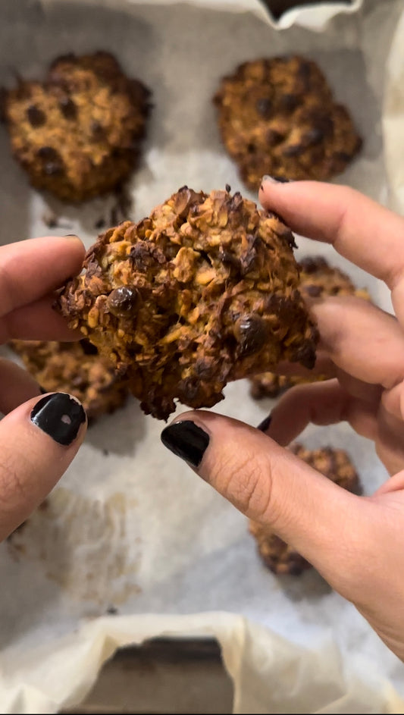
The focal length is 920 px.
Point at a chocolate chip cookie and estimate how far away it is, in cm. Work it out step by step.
Pixel: (192, 298)
Opposite edges: (67, 318), (297, 282)
Size in pixels = √((297 - 67)² + (318 - 282)²) = 233 px
Physical size ≈ 7.6 cm
Distance from the camera = focal length · physical size / size in pixels = 920 · 7.6 / 233 = 30.0 cm
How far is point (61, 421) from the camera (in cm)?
29.5
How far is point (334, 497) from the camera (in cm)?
29.2
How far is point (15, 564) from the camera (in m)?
0.44
